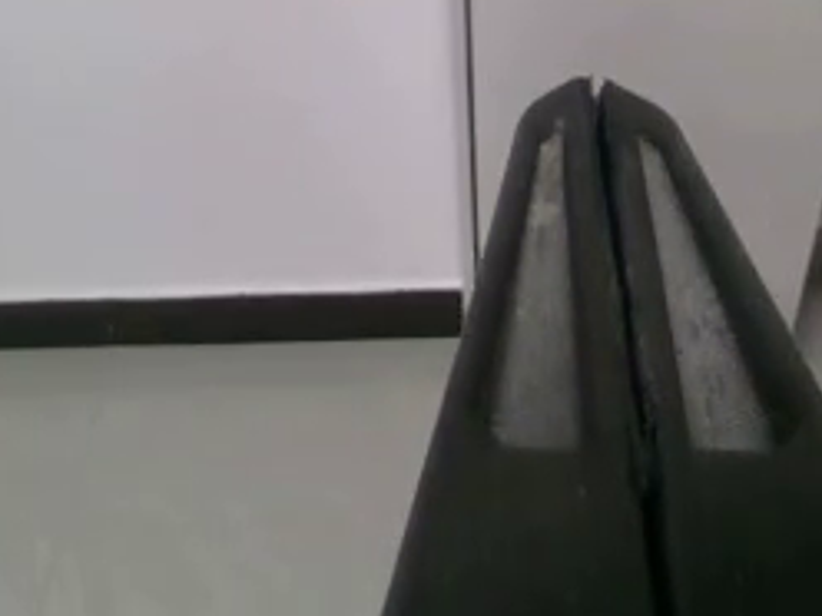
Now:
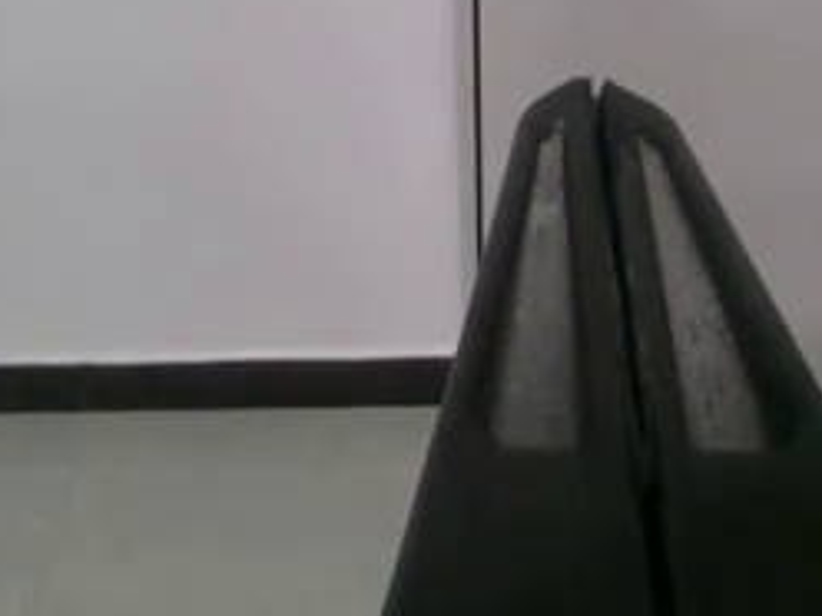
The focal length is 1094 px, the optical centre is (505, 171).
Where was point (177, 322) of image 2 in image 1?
[197, 258]
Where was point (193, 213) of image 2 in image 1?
[212, 151]
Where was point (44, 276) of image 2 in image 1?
[74, 214]
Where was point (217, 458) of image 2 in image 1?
[236, 386]
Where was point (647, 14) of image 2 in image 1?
out of view
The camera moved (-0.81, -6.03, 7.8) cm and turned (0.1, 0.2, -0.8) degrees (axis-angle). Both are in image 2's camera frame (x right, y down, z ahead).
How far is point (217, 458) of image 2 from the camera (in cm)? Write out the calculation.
In image 1: (236, 386)
Lens distortion: small
Corrected for the turn = (236, 386) rotated by (-0.1, -0.2, 0.8) degrees = (229, 384)
Parallax in y = 384 − 458 = -74 px
Pixels from centre = 384 − 171 = 213 px
Depth = (focal length × move down − pixels from centre × move ahead) ÷ parallax = (1094 × (-6.03) − 213 × 7.8) ÷ (-74) = (-6596.82 − 1661.4) ÷ (-74) = -8258.22 ÷ (-74) = 111.6 cm
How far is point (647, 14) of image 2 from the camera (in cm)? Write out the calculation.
In image 1: out of view, so can't triangulate
Estimated depth ≈ 52.5 cm
